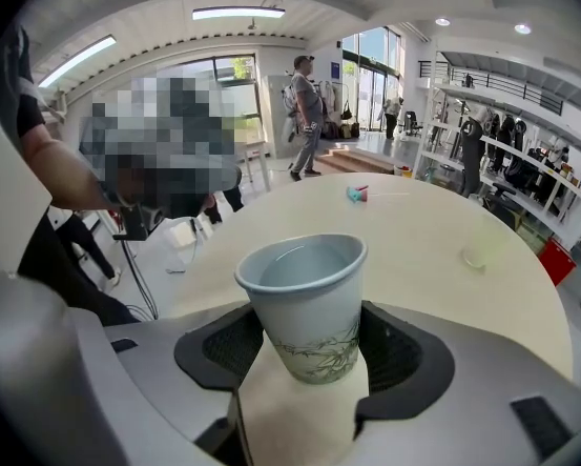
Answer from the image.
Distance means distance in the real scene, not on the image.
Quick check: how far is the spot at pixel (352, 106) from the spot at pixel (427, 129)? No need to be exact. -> Looks like 404 cm.
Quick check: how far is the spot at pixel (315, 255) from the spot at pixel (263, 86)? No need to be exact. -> Looks like 407 cm.
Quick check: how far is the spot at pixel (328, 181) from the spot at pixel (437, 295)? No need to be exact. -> Looks like 50 cm.
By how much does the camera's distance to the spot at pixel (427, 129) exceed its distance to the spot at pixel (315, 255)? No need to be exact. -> The spot at pixel (427, 129) sits 107 cm further back.
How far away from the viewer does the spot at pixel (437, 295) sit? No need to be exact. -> Estimated at 20 cm.
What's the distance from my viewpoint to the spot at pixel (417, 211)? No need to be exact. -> That's 38 cm.
